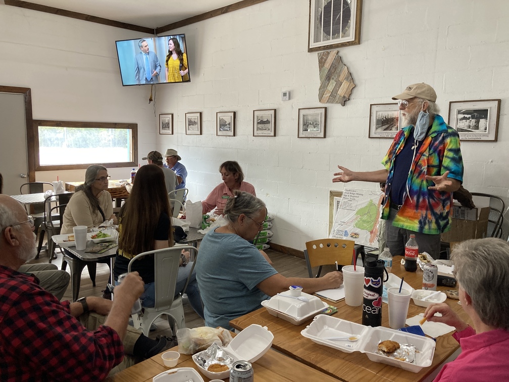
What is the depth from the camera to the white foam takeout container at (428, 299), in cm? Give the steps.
Opposite edges: (411, 296), (446, 299)
Actual span parallel to the image plane ≈ 16.9 cm
Apparent span = √((446 − 411)² + (299 − 296)²) = 35 px
Focal length ≈ 380 px
Depth = focal length × actual span ÷ apparent span = 380 × 16.9 ÷ 35 = 183.5 cm
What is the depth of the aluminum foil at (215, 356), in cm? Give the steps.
Opposite edges: (193, 359), (233, 359)
Actual span parallel to the image plane ≈ 13.8 cm
Apparent span = 233 − 193 = 40 px
Depth = focal length × actual span ÷ apparent span = 380 × 13.8 ÷ 40 = 131.1 cm
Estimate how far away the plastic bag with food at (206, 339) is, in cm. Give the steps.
Opposite edges: (178, 344), (232, 337)
Actual span parallel to the image plane ≈ 19.8 cm
Apparent span = √((232 − 178)² + (344 − 337)²) = 54 px
Depth = focal length × actual span ÷ apparent span = 380 × 19.8 ÷ 54 = 139.3 cm
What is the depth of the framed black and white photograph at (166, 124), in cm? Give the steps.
Opposite edges: (166, 113), (166, 134)
Actual span parallel to the image plane ≈ 41.1 cm
Apparent span = 134 − 113 = 21 px
Depth = focal length × actual span ÷ apparent span = 380 × 41.1 ÷ 21 = 743.7 cm
